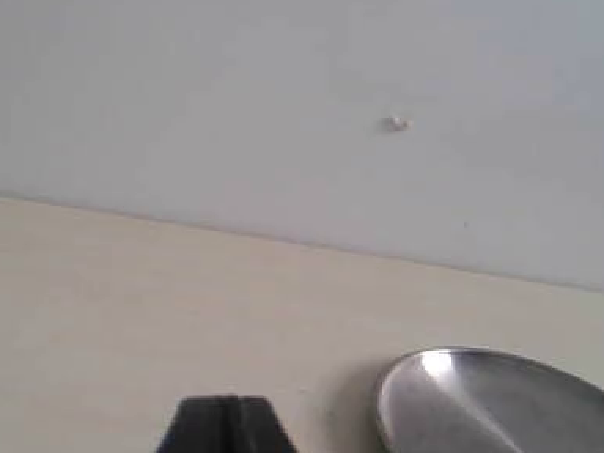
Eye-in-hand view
How far is pixel column 472, row 375 to pixel column 7, row 125 (millimeters)?
424 millimeters.
So how far away from us is pixel column 562, row 90 in this picture (millimeters)?
663 millimeters.
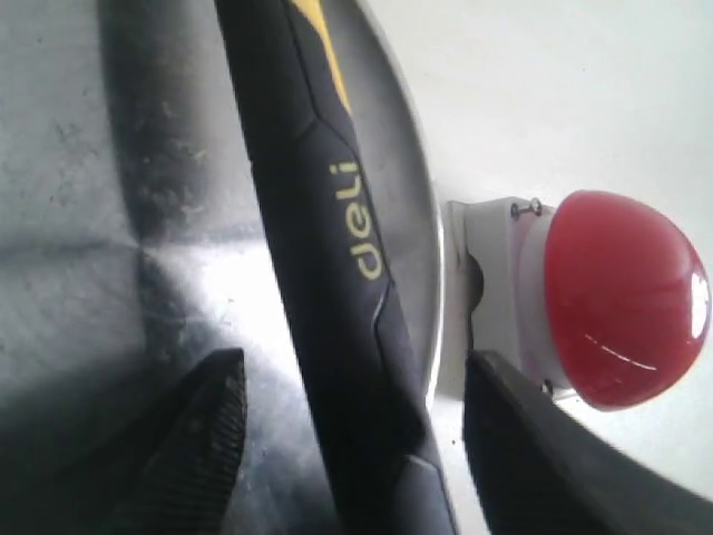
How far is the hammer at column 335, row 246 to pixel column 559, row 378 (millimeters)?
147 millimeters.
So how far away from us is the hammer at column 335, row 246 in this picture (millimeters)?
94 millimeters.
